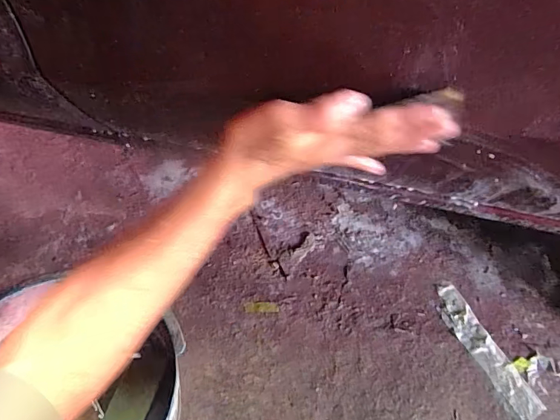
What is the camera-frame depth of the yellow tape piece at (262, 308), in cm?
72.1
